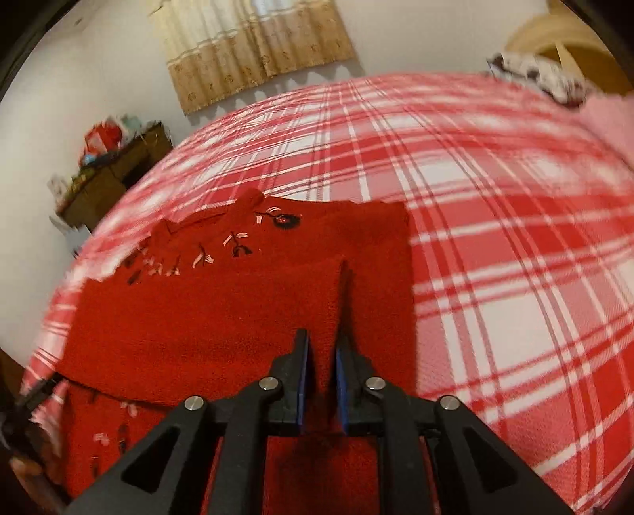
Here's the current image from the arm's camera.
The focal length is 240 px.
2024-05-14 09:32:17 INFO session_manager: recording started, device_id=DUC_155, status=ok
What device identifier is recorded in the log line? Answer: The device identifier recorded in the log line is DUC_155.
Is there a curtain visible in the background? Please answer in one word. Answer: Yes.
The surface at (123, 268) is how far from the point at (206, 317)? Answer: 9.1 in
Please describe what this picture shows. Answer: A black two-fingered gripper is positioned at a folded red garment with dark decorative details, which lies on a bed covered with red-and-white plaid fabric in a room with pale walls and a curtained window.
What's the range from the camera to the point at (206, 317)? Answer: Close to 5.8 in.
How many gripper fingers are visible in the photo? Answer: Two fingers.
